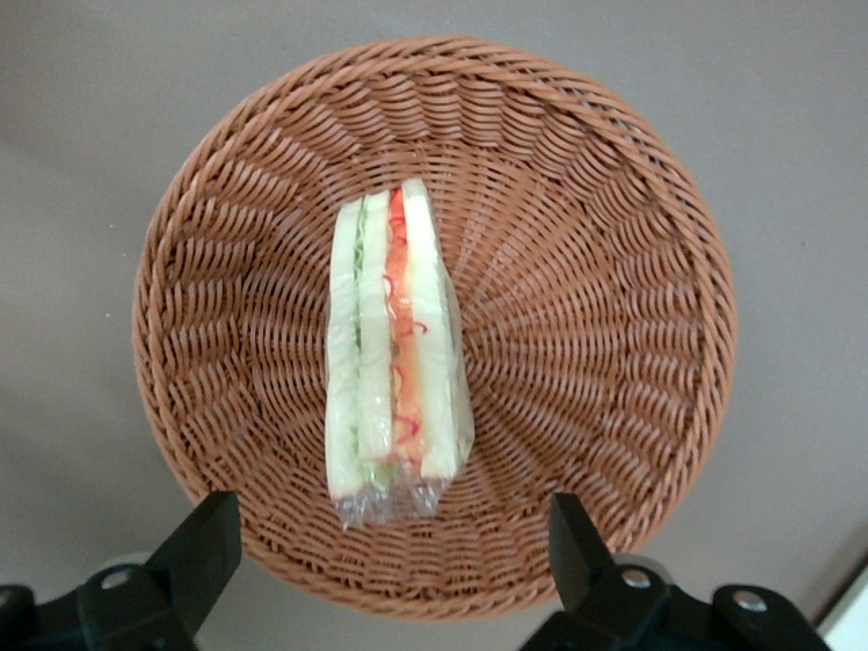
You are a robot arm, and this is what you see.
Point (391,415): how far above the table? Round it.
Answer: It's 12 cm up.
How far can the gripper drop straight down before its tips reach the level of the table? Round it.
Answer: The tips are 15 cm up.
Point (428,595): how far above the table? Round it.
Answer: It's 5 cm up.
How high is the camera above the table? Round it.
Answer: The camera is at 30 cm.
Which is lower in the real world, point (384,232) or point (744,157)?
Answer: Point (744,157) is lower.
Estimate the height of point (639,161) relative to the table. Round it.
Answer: It's 6 cm up.
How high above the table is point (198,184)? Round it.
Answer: Its height is 6 cm.
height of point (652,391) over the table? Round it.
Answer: It's 3 cm up.
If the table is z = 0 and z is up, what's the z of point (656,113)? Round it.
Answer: It's 0 cm up.
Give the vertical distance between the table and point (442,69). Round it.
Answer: It's 6 cm up.
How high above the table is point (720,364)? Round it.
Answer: Its height is 6 cm.
